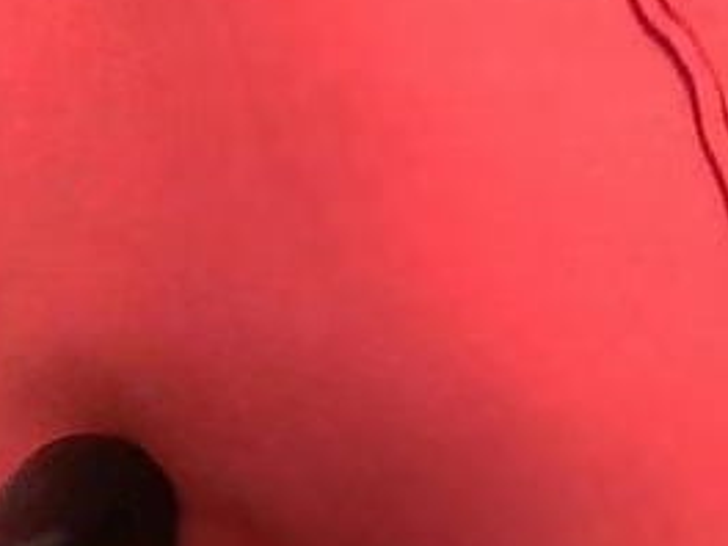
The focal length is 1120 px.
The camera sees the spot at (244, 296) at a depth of 85 mm.
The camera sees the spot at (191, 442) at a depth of 94 mm.
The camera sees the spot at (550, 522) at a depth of 75 mm.
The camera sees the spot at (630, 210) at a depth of 73 mm.
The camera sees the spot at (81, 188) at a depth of 98 mm.
